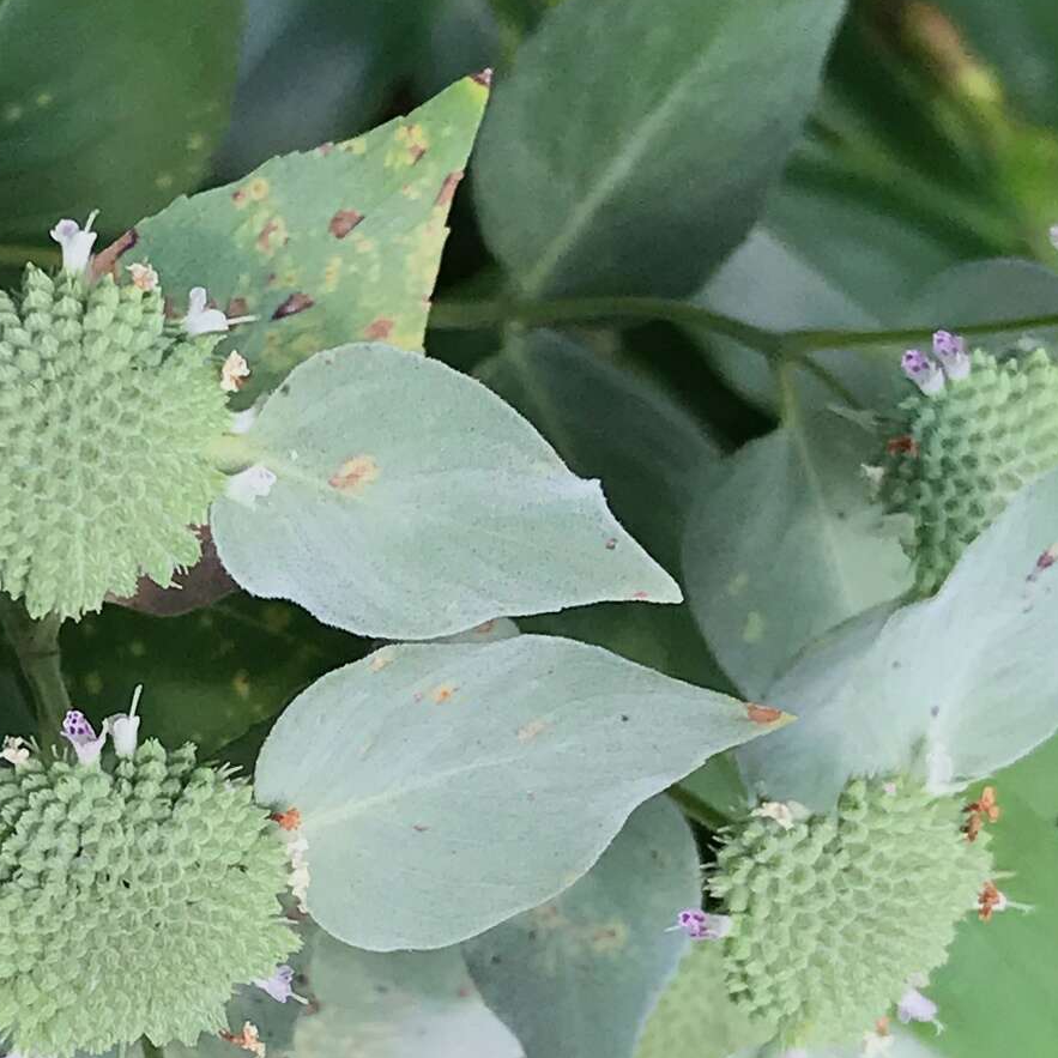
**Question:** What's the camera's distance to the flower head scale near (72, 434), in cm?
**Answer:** 12.5 centimetres or so.

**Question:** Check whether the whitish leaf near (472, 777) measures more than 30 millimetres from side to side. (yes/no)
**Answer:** no

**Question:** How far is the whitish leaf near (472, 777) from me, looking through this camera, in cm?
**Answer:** Maybe 13.1 centimetres.

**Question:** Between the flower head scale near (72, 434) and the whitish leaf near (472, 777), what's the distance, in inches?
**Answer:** Around 1.0 inches, point to point.

